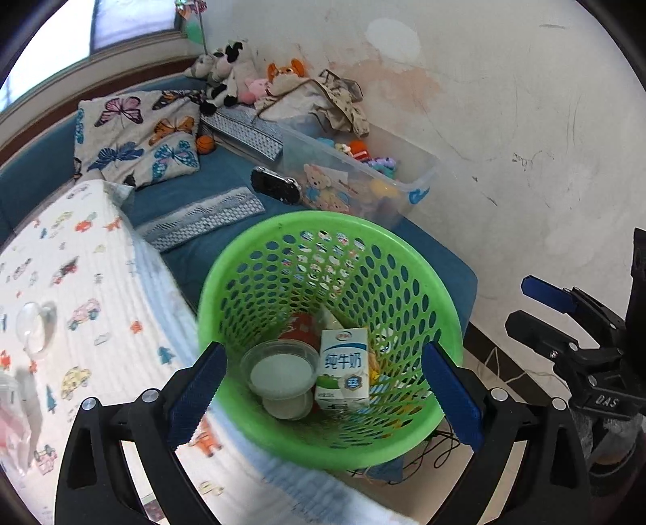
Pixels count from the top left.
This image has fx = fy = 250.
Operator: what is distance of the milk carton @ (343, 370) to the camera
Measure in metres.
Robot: approximately 0.288 m
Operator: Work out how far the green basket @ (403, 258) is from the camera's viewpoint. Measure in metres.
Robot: approximately 0.297 m
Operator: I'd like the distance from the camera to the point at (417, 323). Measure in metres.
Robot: approximately 0.298 m
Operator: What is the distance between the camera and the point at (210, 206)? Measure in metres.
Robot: approximately 0.707 m
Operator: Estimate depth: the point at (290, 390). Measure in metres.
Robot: approximately 0.258 m
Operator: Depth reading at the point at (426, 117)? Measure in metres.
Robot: approximately 0.602 m
